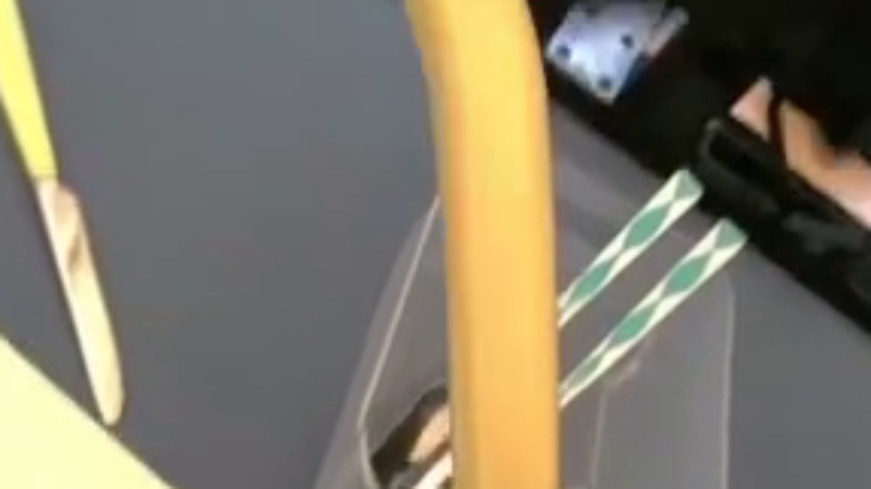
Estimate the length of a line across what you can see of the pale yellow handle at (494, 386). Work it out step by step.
True size: about 1.1 cm
Endpoints: (449, 391), (558, 381)
Apparent size = sqrt((558 - 449)^2 + (391 - 381)^2) = 109 px
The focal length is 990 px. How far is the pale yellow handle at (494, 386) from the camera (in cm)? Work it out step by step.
Depth = focal length * true size / apparent size = 990 * 1.1 / 109 = 10.0 cm
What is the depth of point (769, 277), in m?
0.591
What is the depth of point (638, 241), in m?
0.415
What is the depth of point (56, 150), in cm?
40.6
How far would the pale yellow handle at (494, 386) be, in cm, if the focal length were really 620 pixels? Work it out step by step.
Depth = focal length * true size / apparent size = 620 * 1.1 / 109 = 6.3 cm
